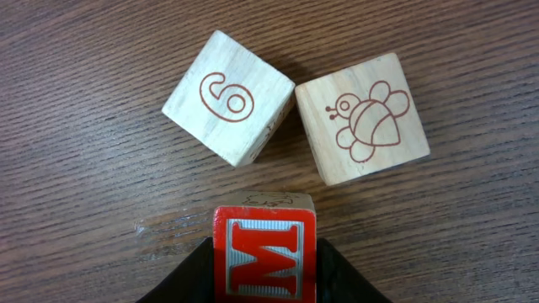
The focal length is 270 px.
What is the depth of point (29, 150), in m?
0.122
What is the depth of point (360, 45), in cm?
10.5
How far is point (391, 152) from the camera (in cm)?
7.5
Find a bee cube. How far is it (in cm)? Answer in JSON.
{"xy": [360, 117], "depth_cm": 7.6}
